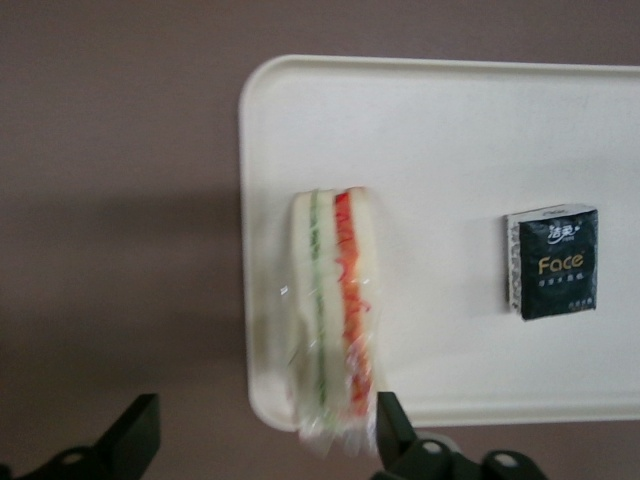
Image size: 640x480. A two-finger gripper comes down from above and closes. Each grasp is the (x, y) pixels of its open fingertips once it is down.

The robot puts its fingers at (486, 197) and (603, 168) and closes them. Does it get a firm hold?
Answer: No

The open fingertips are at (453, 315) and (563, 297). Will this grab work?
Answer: No

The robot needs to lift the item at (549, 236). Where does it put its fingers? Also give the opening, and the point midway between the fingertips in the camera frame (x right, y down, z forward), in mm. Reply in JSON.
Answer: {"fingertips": [[491, 265], [600, 263]], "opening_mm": 83, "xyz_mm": [164, 14, 283]}

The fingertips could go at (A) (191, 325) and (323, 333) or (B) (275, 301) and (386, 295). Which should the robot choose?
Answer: B

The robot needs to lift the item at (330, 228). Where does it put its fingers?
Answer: [[272, 309], [388, 311]]

